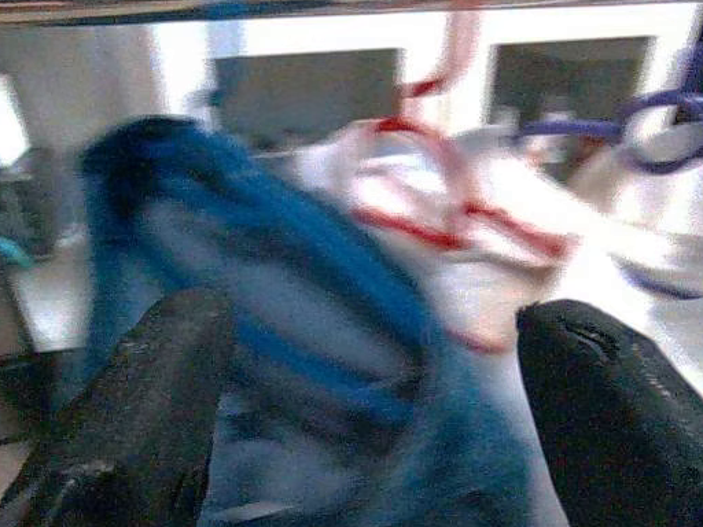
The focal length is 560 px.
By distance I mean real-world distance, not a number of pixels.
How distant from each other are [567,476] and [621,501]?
0.043 feet

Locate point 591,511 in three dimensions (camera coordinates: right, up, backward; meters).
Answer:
(0.033, -0.034, -0.077)

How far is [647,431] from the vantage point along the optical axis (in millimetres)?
65

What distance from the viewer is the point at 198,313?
3.30 inches

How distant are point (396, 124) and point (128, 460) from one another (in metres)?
0.25

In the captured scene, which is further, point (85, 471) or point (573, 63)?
point (573, 63)

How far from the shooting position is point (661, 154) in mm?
383

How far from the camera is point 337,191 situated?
0.938 feet

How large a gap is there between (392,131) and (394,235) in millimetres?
52

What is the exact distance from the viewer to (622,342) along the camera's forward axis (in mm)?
79

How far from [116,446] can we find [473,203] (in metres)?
0.24

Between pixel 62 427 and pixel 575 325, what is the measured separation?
7.1cm

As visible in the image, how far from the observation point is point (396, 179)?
28.7 cm

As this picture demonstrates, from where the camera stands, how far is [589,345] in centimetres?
8.0

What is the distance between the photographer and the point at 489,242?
273 mm

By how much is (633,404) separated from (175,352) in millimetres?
58

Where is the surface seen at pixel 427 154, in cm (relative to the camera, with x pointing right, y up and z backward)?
(3.8, 5.4, -28.1)

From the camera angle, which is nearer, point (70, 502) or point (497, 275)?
point (70, 502)

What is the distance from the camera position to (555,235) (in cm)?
26.0

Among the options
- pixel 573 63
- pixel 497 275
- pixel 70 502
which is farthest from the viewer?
pixel 573 63

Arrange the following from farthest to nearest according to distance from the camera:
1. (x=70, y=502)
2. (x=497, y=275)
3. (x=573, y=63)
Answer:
1. (x=573, y=63)
2. (x=497, y=275)
3. (x=70, y=502)

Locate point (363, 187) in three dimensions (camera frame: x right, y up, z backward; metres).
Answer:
(0.006, 0.039, -0.287)
